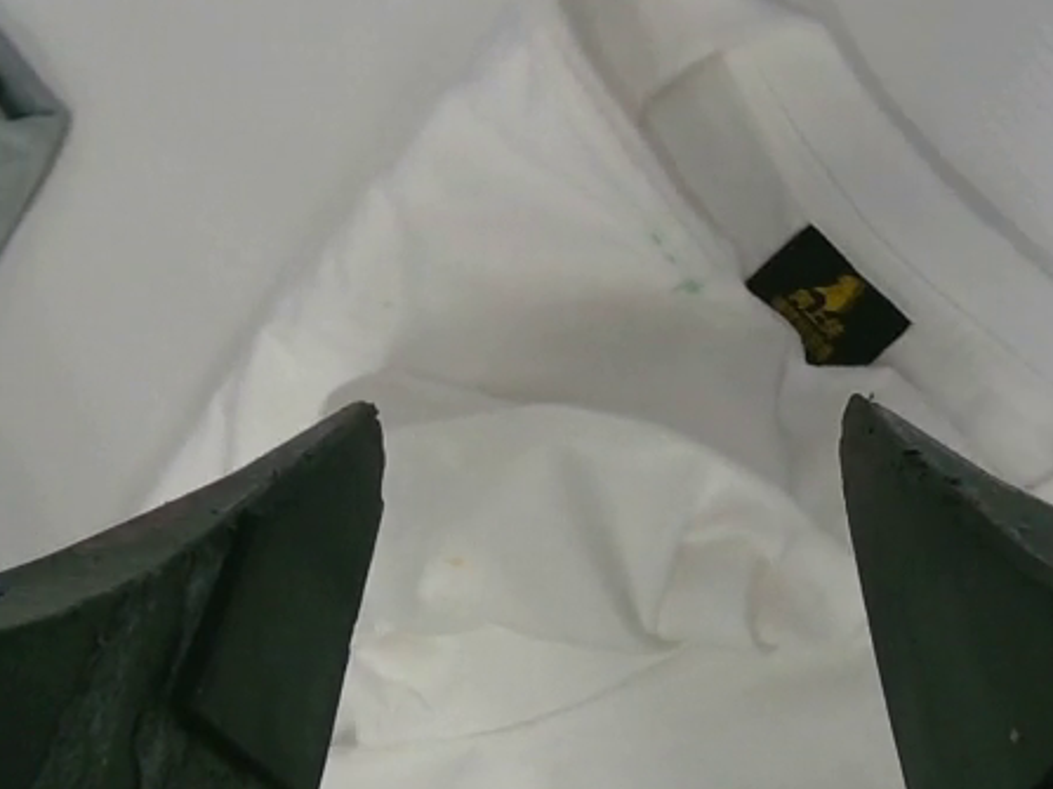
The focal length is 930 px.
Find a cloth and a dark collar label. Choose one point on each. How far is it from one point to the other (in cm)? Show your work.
Cloth: at (552, 465), depth ~ 23.6 cm
Dark collar label: at (844, 323), depth ~ 24.3 cm
Offset across the image ~ 8.4 cm
Depth offset = 24.3 - 23.6 = 0.7 cm
Distance = sqrt(offset across the image**2 + depth offset**2) = sqrt(8.4**2 + 0.7**2) = 8.4 cm
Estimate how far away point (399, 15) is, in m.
0.286
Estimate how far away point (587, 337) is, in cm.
27.1
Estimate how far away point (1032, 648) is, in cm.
7.8
